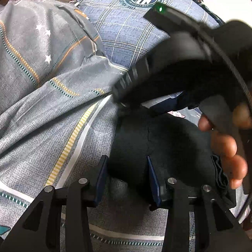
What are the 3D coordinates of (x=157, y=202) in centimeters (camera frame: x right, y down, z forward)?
(2.1, 5.2, 6.7)

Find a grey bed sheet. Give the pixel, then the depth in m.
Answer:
(36,120), 0.100 m

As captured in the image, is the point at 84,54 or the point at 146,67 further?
the point at 84,54

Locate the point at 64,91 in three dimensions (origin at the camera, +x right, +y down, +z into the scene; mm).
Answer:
(-98, -54, 167)

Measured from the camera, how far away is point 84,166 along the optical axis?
0.111 metres

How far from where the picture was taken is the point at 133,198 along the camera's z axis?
107 millimetres

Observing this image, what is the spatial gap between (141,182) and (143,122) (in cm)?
8.4

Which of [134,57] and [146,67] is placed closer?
[146,67]

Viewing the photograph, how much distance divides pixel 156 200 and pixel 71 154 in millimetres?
91

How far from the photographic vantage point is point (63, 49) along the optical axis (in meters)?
0.179

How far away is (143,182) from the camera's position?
0.110 metres

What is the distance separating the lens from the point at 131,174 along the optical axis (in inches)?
4.51

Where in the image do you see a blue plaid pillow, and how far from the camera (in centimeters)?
(125,38), 31.0 centimeters

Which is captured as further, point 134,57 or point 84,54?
point 134,57

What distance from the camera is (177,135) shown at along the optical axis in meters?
0.168

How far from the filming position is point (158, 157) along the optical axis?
136 mm

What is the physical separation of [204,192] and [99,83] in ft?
0.748

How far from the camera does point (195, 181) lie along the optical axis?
0.126 m

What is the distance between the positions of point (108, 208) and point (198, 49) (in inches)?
5.37

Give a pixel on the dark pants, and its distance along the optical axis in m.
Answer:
(163, 143), 0.153 m
